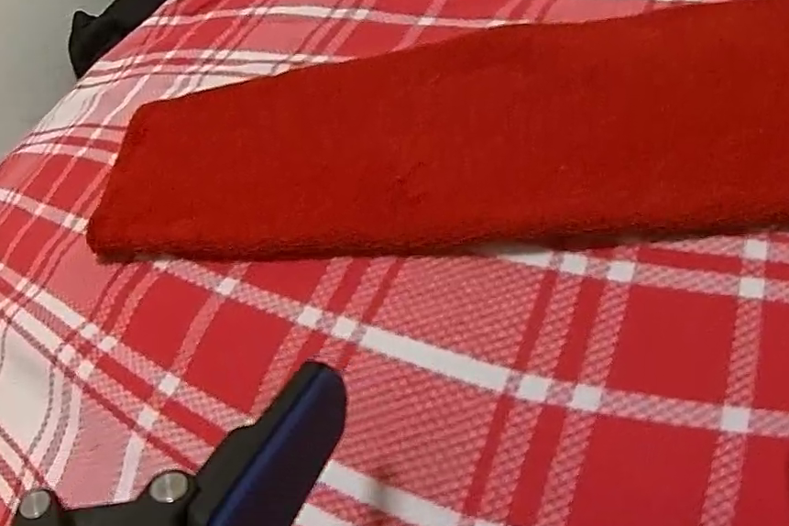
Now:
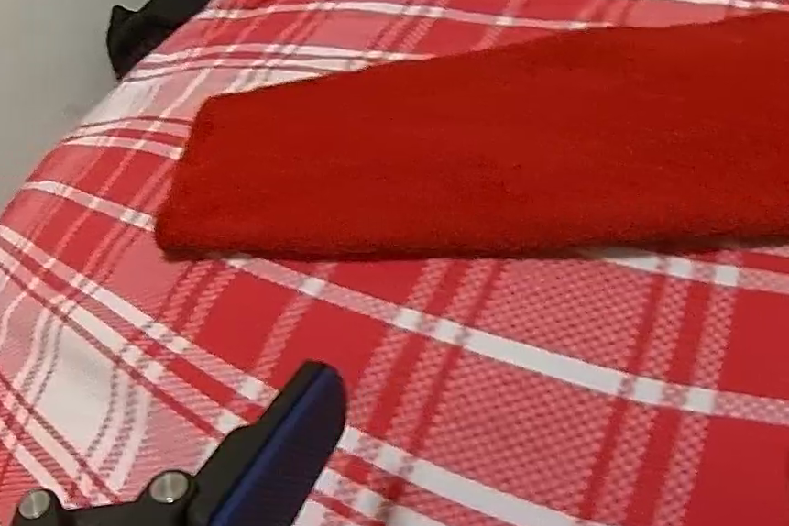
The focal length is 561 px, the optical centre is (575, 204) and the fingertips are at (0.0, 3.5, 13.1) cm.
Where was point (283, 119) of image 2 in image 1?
[209, 124]
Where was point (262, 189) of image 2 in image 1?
[185, 192]
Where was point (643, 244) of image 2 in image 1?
[540, 240]
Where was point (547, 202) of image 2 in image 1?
[448, 201]
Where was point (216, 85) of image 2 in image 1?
[152, 92]
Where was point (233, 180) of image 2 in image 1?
[160, 185]
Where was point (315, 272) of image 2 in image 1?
[230, 272]
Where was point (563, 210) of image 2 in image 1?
[464, 208]
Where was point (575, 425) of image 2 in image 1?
[460, 421]
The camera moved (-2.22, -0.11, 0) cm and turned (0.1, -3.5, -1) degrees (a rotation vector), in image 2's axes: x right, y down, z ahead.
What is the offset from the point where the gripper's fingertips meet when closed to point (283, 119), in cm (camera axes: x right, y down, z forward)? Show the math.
In image 1: (209, 124)
Lens distortion: too large to triangulate
Depth by eye ≈ 22.2 cm
Right of the camera ≈ -12.9 cm
Down from the camera ≈ -3.7 cm
From the fingertips = (right, down, depth) - fingertips = (-12.9, -3.7, 22.2) - (0.0, 3.5, 13.1) = (-12.9, -7.2, 9.1) cm
Would closing now pinch that exact spot? no
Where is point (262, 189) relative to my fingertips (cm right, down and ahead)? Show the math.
In image 1: (185, 192)
Lens distortion: too large to triangulate
Depth by eye ≈ 19.5 cm
Right of the camera ≈ -12.3 cm
Down from the camera ≈ -0.6 cm
From the fingertips = (right, down, depth) - fingertips = (-12.3, -0.6, 19.5) - (0.0, 3.5, 13.1) = (-12.3, -4.1, 6.4) cm
Would closing now pinch that exact spot? no
